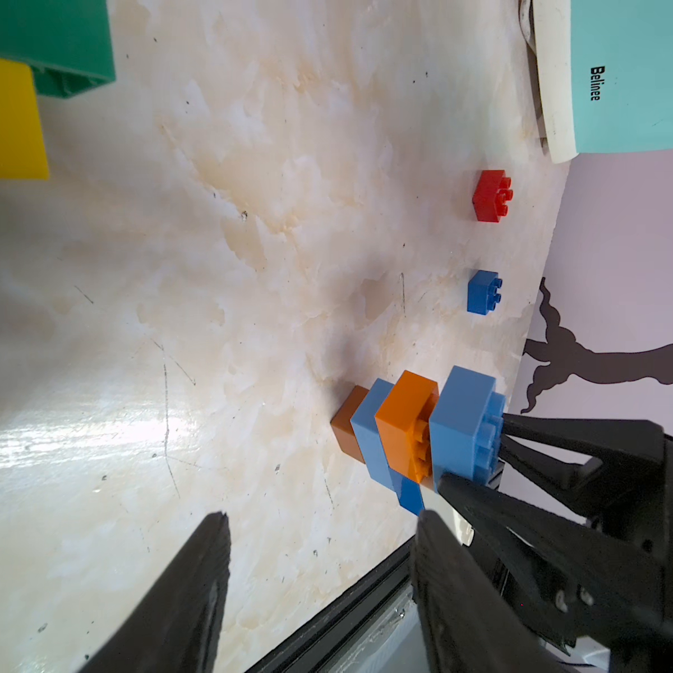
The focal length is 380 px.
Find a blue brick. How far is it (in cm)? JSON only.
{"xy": [468, 414], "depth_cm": 15.7}
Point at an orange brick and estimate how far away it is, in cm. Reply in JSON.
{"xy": [401, 416], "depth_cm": 17.8}
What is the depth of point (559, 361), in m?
0.69
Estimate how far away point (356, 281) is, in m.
0.22
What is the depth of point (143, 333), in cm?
12.6
